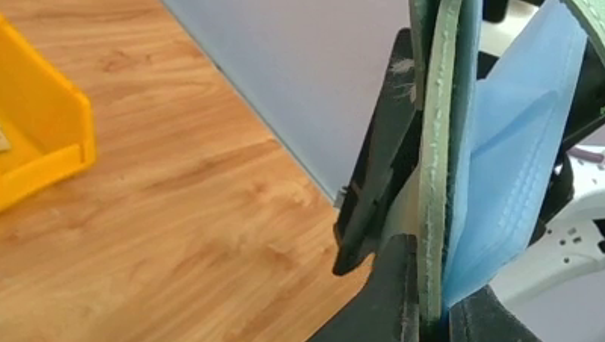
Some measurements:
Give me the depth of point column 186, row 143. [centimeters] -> 84.9 cm
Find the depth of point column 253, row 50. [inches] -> 41.5 in
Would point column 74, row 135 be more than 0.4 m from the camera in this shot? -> yes
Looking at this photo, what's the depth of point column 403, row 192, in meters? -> 0.283 m
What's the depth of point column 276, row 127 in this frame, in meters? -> 1.059 m
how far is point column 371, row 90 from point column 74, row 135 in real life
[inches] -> 17.1 in
